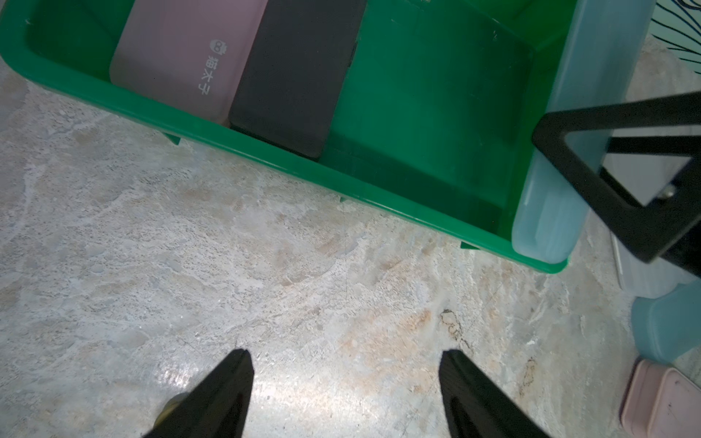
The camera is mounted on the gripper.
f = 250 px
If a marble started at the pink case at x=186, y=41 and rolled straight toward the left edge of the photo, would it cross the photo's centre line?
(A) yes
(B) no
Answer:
B
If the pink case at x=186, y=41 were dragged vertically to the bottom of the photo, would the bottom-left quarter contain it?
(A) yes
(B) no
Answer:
A
